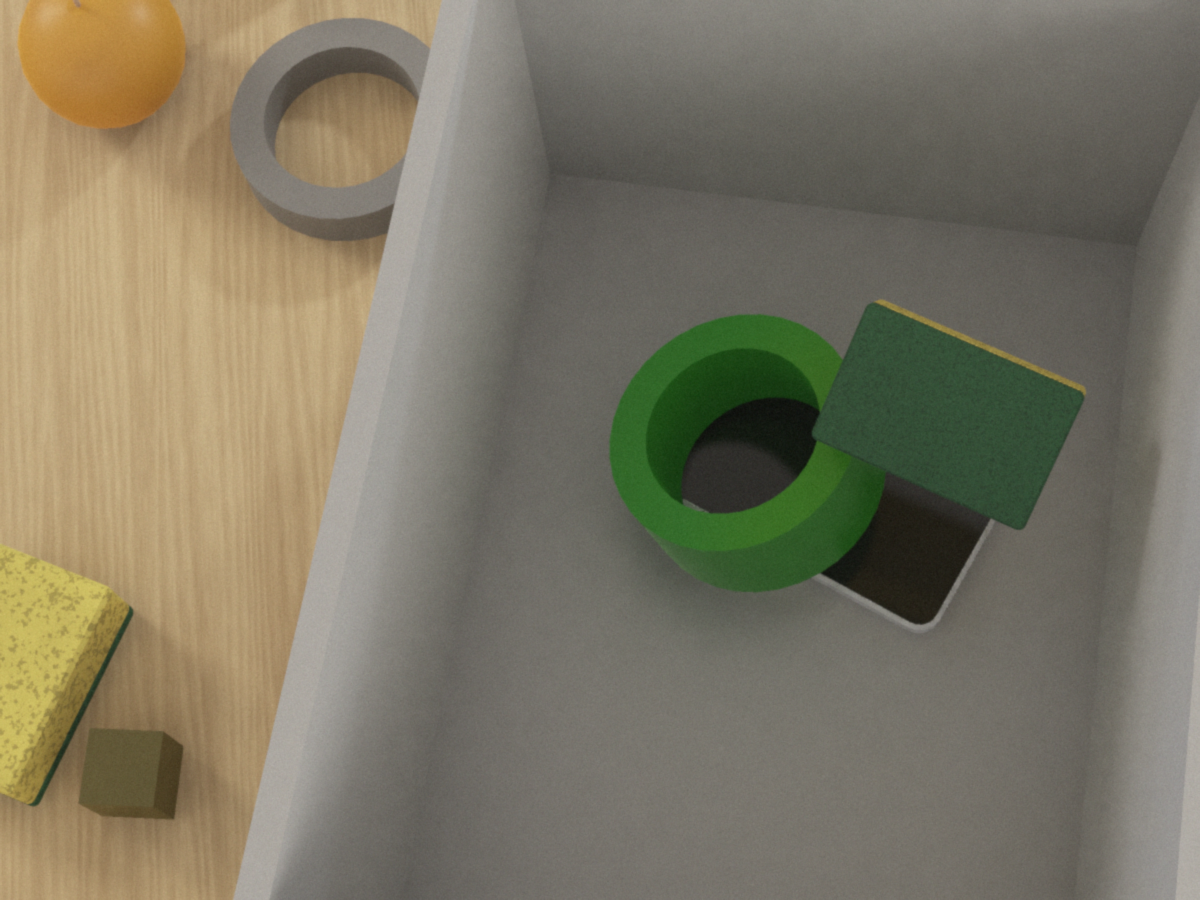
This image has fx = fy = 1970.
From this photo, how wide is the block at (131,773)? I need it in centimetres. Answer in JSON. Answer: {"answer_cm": 4.0}
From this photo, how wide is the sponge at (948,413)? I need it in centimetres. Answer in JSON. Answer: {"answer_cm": 6.0}
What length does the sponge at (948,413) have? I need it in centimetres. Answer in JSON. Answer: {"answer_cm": 8.9}
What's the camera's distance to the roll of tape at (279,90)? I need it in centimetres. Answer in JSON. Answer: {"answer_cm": 95.6}
